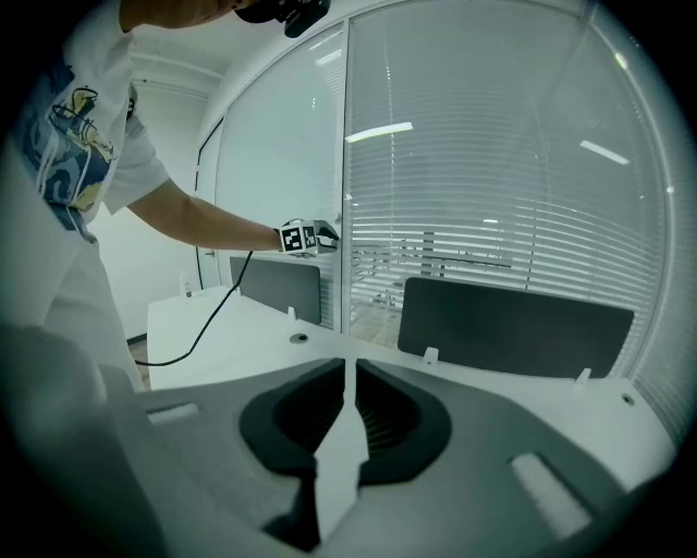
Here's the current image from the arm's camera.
Q1. Compare point 485,166 with point 247,148: which one is closer to the camera?
A1. point 485,166

Q2. At what distance from the camera does point 465,148 appear, in m? Just the number.
A2. 0.310

Q3. Estimate the true distance between point 355,213 and point 485,166. In m, please. Just the number.
A3. 0.391

Q4. What depth does the camera see point 384,269 at, in m? Just the number.
A4. 0.487

Q5. If I'm looking through this camera, how far away is point 355,213, in m? Just the number.
A5. 0.504

Q6. What's the as-the-crow-flies distance from point 384,178 to point 437,311, in m? Just the number.
A6. 0.404

Q7. Please report the distance between the lens and point 384,178. In m, please. Just the number.
A7. 0.437

Q8. Let me check the distance from point 384,269 to point 465,148. In m, please. Just the number.
A8. 0.410

